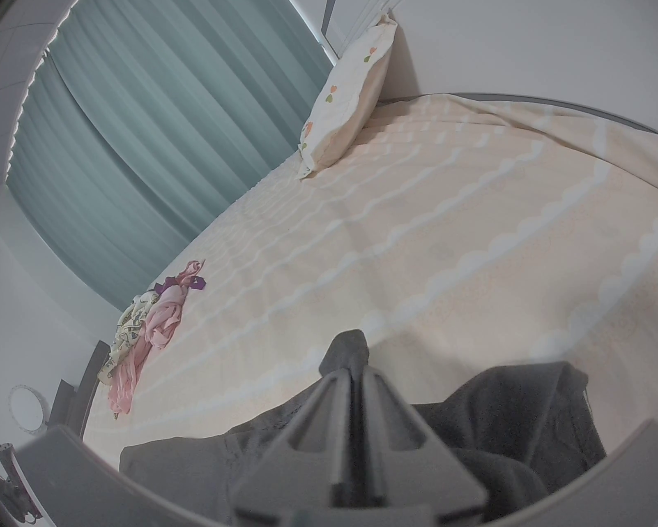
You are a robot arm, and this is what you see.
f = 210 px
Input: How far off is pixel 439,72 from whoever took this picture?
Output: Approximately 29.2 centimetres.
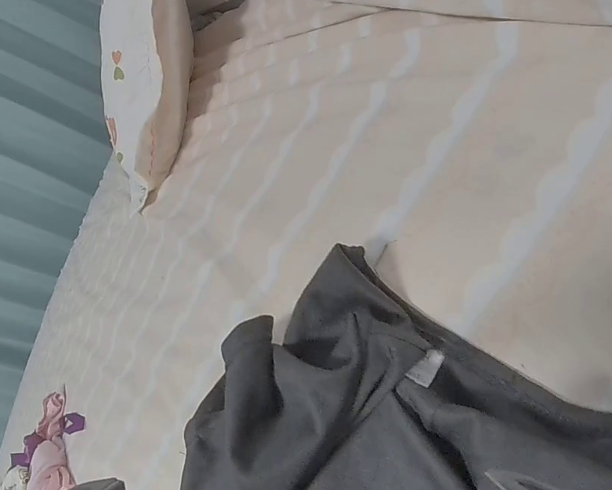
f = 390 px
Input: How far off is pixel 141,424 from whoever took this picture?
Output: Approximately 35.4 centimetres.
